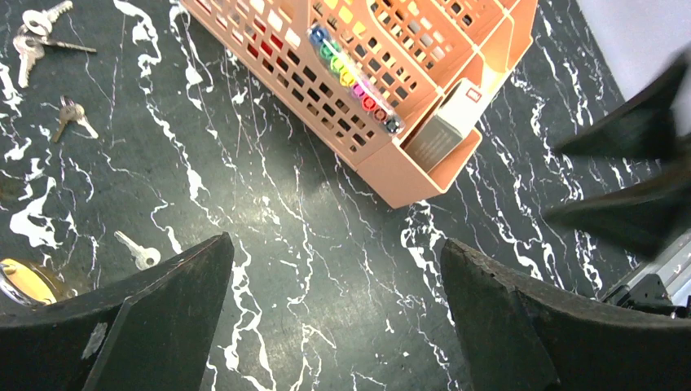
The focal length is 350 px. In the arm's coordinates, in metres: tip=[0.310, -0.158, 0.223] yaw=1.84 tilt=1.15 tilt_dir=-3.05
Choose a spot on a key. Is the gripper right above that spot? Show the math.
Key: at (147, 256)
Going straight down, the gripper lands at: (254, 265)
Offset right in the image ~ -0.092 m
Offset up in the image ~ 0.006 m
Image right, in the arm's axes = (cos(yaw), sin(yaw)) = (cos(1.84), sin(1.84)) = (-0.266, 0.964)
Image up, in the arm's axes = (-sin(yaw), cos(yaw)) = (-0.964, -0.266)
Move = offset right * image right + offset up * image up = -0.092 * (-0.266, 0.964) + 0.006 * (-0.964, -0.266) = (0.019, -0.090) m
Target = tip + move = (0.310, -0.158) + (0.019, -0.090) = (0.329, -0.248) m
Length of the move = sqrt(0.019**2 + (-0.090)**2) = 0.092 m
Lined up (within 0.02 m)? 0.092 >= 0.02, so no
